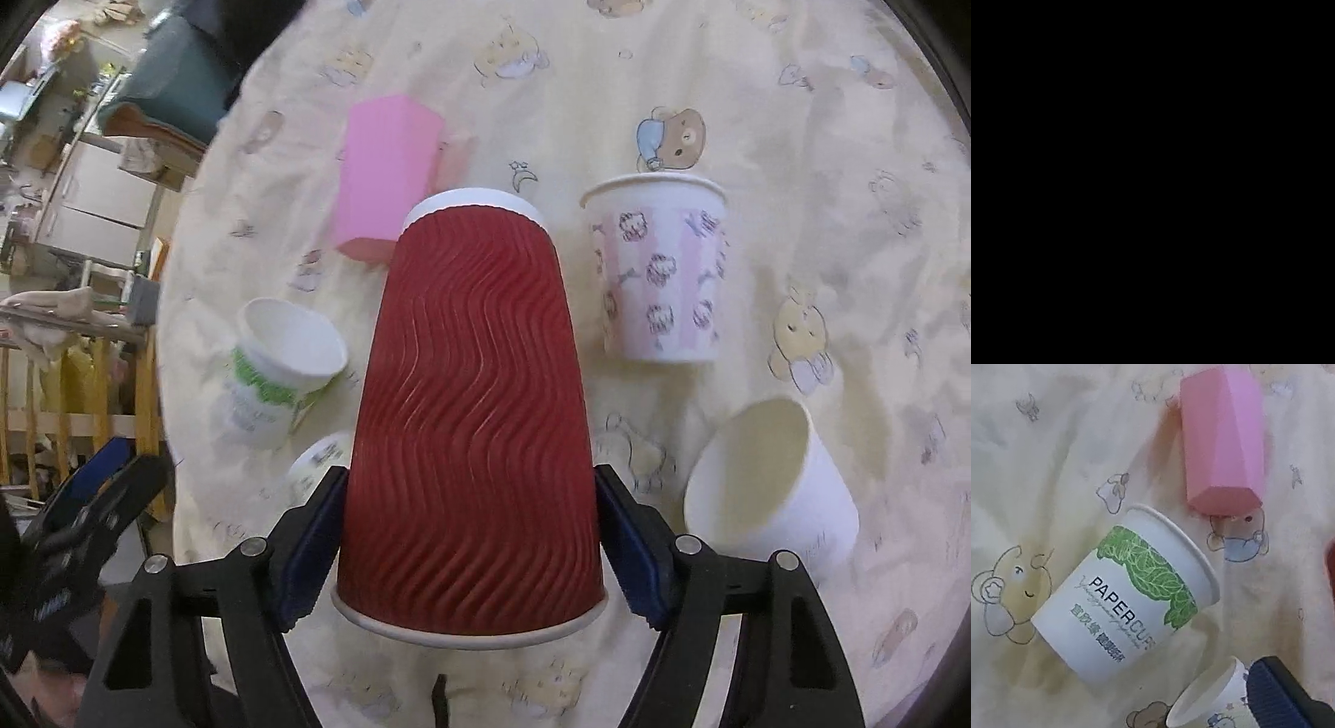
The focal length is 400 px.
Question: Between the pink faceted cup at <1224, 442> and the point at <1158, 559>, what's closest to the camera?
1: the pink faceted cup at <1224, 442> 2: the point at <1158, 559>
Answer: 2

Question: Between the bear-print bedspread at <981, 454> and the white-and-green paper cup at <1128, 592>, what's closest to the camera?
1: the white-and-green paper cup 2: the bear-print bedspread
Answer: 1

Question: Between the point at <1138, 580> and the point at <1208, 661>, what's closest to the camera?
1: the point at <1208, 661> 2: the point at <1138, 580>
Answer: 2

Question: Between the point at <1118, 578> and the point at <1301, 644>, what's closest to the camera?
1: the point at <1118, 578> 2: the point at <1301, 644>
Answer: 1

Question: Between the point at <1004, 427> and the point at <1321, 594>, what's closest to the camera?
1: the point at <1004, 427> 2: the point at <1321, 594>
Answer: 1

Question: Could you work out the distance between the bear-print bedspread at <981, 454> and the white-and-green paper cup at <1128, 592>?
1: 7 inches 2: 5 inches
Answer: 2

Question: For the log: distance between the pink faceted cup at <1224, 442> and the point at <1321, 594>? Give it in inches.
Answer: 6 inches

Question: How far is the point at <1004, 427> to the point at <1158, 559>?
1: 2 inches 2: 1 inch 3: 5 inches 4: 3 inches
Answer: 3

